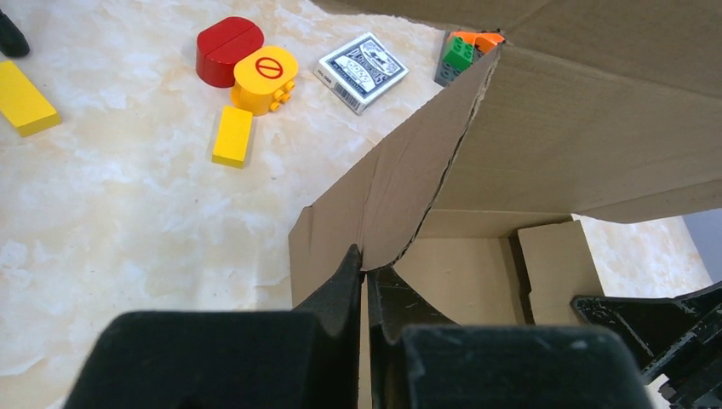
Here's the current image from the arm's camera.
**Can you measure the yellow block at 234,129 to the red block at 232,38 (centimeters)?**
8 centimeters

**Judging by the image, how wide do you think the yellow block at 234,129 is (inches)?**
1 inch

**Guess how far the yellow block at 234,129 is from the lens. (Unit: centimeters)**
30 centimeters

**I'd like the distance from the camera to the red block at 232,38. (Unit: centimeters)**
32 centimeters

